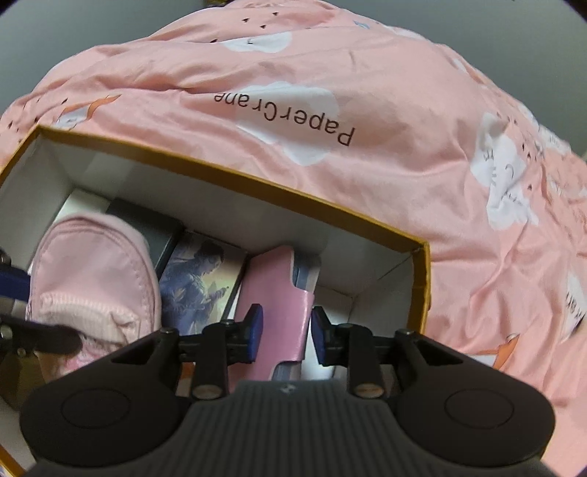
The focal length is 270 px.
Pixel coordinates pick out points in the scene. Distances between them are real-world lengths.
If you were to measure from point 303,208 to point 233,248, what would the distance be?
0.09 meters

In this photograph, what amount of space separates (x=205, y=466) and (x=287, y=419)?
0.02 meters

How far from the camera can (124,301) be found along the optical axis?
111mm

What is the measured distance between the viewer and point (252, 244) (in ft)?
0.65

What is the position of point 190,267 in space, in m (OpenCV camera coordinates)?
(-0.076, 0.016, 0.202)

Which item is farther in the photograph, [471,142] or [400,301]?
[471,142]

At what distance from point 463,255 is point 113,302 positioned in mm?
287

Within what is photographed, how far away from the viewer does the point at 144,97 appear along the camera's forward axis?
0.28m

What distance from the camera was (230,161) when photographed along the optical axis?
0.881 ft

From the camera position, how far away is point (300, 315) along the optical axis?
5.79 inches

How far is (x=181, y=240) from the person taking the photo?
0.21 meters

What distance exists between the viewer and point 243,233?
0.617 feet

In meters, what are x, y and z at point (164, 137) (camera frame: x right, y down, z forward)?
(-0.135, -0.119, 0.261)

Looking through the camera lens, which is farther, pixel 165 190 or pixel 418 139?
pixel 418 139

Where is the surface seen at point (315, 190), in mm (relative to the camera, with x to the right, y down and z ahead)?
(29, -62, 296)

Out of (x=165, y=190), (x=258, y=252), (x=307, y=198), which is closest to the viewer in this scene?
(x=307, y=198)

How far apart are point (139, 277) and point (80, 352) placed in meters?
0.06

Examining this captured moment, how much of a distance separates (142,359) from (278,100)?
0.953 ft

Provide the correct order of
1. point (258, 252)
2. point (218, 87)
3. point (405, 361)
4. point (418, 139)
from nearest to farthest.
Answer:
point (405, 361)
point (258, 252)
point (418, 139)
point (218, 87)

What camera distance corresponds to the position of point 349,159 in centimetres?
29.1

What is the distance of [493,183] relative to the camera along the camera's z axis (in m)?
0.31

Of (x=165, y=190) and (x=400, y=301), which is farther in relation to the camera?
(x=165, y=190)

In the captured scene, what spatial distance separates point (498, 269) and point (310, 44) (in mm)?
387
